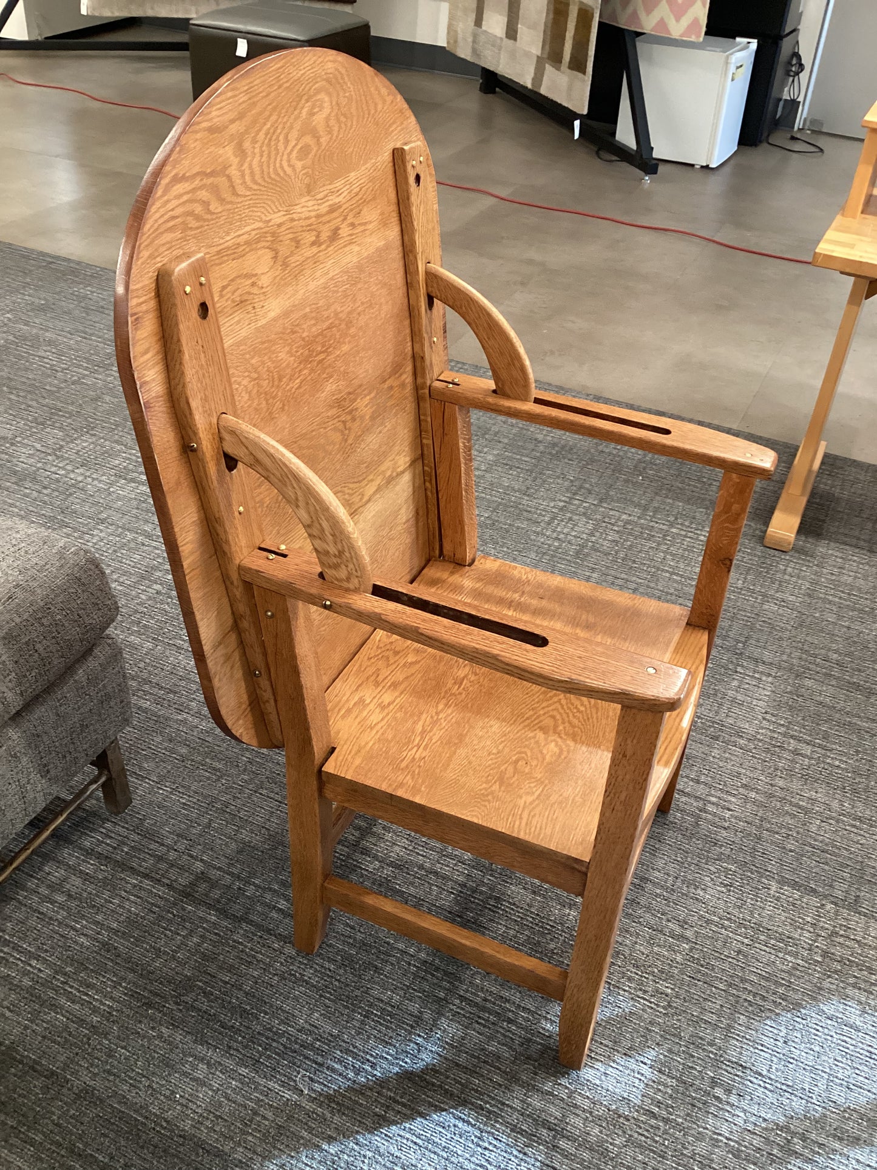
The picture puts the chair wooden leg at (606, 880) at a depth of 1.83 m.
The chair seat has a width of 0.52 m.
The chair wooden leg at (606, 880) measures 0.05 m across.
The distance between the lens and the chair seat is 2.00 m.
